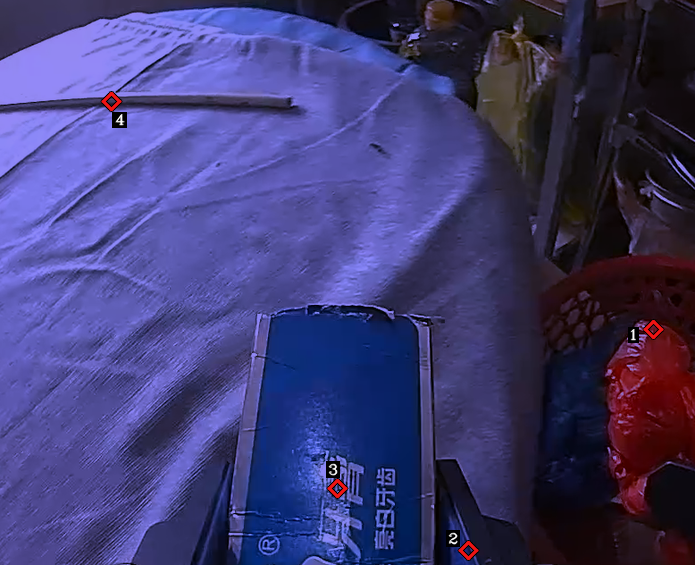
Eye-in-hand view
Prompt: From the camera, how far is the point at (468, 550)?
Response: 8.4 cm

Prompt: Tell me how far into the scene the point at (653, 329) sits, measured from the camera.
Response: 15.2 cm

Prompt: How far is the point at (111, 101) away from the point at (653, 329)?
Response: 43.9 cm

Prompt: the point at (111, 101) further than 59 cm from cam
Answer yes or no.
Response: no

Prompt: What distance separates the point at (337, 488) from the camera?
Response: 9.8 cm

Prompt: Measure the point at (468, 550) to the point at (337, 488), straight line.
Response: 2.7 cm

